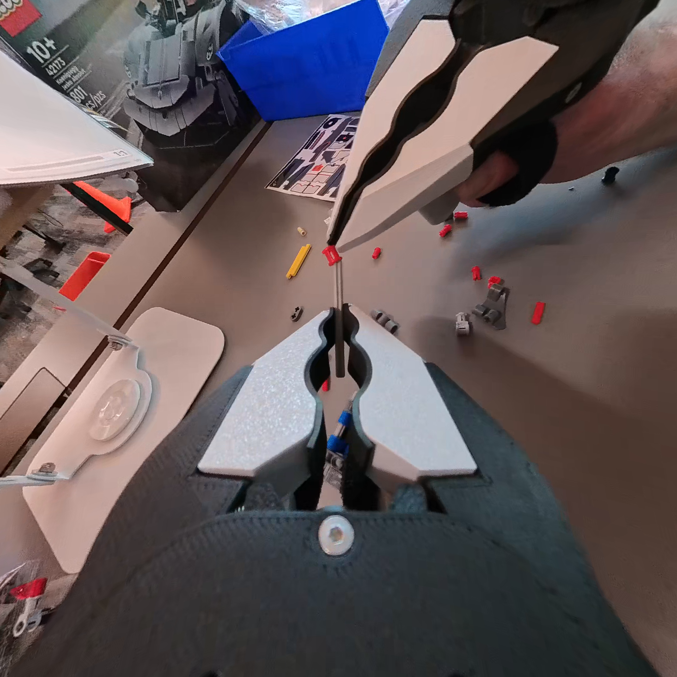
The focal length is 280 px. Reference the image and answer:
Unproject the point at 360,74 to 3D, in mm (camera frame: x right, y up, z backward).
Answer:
(26, 319, -343)

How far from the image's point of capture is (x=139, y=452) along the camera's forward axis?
0.830ft

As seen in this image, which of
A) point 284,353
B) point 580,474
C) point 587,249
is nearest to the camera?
point 284,353

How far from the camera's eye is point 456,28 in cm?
12.2

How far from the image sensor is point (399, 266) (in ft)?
0.800

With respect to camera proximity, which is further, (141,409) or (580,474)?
(141,409)

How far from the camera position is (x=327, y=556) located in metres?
0.047

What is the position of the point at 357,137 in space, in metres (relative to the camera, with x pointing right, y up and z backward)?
(0.009, 0.090, -0.128)

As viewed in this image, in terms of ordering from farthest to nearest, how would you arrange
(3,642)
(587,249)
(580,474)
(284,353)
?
(3,642) → (587,249) → (580,474) → (284,353)

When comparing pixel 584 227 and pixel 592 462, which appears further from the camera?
pixel 584 227

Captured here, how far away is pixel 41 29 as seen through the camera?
30.0 centimetres

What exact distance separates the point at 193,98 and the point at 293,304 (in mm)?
399

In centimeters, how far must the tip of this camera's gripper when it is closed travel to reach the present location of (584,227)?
18.9

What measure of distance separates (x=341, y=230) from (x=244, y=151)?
1.514 feet

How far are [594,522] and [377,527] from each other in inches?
5.88

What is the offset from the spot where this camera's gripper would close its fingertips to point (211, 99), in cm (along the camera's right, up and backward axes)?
(-19.8, 35.4, -28.9)

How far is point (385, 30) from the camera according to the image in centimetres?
28.9

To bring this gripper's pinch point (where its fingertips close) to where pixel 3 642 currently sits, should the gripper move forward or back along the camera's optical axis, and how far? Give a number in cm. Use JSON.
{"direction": "forward", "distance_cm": 6.1}

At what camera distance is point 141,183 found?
0.427m

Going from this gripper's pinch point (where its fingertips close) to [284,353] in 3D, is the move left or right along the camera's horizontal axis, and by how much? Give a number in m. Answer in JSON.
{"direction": "left", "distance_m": 0.019}

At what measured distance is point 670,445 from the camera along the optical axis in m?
0.135

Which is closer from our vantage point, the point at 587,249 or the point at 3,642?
the point at 587,249

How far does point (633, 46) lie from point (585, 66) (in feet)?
0.215

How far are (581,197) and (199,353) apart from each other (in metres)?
0.347

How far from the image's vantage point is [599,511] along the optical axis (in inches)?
5.26

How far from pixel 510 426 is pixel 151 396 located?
11.87 inches

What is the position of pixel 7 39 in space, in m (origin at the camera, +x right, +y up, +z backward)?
(-0.333, 0.301, -0.287)
